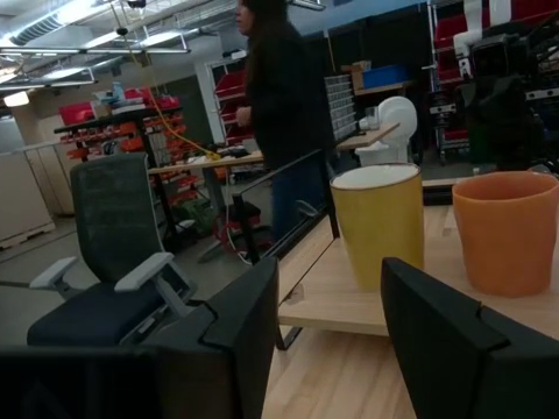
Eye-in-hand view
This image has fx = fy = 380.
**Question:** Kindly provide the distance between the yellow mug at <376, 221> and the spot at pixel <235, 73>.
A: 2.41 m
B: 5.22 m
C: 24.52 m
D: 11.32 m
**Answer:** B: 5.22 m

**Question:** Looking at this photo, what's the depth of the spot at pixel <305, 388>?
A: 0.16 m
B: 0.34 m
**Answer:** B: 0.34 m

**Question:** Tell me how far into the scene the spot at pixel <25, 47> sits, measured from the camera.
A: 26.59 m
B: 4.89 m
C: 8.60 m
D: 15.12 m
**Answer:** B: 4.89 m

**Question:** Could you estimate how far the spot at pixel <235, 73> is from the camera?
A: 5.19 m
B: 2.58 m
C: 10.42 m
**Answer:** A: 5.19 m

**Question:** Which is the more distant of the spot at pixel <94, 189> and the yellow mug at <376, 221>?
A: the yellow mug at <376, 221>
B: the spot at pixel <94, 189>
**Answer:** B: the spot at pixel <94, 189>

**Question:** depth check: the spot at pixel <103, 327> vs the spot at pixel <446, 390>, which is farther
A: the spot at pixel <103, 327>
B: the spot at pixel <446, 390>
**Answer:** A: the spot at pixel <103, 327>

